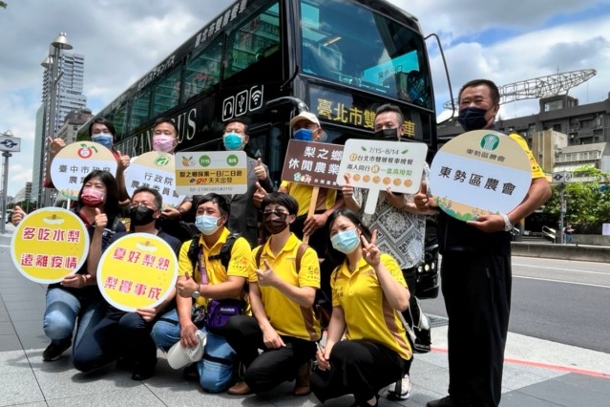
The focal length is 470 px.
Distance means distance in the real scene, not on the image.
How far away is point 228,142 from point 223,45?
283 centimetres

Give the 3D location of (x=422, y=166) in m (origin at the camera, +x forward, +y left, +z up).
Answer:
(3.04, -0.74, 0.23)

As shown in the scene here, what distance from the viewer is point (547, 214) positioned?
40.1 meters

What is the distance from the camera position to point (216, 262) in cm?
331

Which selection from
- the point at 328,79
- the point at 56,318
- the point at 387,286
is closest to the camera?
the point at 387,286

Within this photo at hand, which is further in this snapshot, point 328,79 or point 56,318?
point 328,79

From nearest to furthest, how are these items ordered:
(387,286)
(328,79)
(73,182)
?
1. (387,286)
2. (73,182)
3. (328,79)

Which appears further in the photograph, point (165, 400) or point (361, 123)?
point (361, 123)

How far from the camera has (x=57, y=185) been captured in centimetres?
395

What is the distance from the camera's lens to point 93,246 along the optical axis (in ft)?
11.5

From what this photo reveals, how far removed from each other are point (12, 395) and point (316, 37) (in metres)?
4.26

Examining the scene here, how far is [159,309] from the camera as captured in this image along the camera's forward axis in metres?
3.34

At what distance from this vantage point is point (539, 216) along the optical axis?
4186cm

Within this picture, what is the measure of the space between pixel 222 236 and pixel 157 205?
0.66 meters

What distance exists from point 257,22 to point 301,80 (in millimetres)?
1212

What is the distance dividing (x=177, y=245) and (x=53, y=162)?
1.39 m

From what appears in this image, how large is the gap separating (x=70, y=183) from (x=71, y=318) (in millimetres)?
1197

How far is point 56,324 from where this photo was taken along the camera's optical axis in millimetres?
3385

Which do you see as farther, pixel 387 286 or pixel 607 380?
pixel 607 380

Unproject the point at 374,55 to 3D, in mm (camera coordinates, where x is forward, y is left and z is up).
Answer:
(5707, -825, 1765)

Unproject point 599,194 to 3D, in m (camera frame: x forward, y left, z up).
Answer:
(35.80, -21.41, 0.67)

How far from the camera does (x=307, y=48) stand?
16.6ft

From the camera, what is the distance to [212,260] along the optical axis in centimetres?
332
